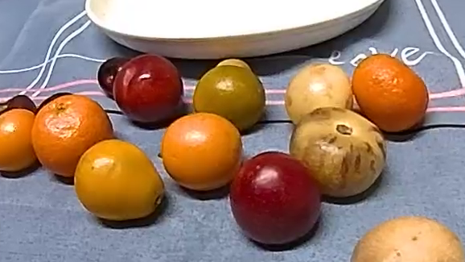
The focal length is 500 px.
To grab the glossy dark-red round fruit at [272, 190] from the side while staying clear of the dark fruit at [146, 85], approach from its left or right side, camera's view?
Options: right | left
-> right
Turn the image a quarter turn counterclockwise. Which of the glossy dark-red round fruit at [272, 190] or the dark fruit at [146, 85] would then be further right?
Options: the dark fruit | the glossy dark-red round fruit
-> the glossy dark-red round fruit
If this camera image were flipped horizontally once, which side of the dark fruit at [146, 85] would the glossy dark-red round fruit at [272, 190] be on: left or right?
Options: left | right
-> left
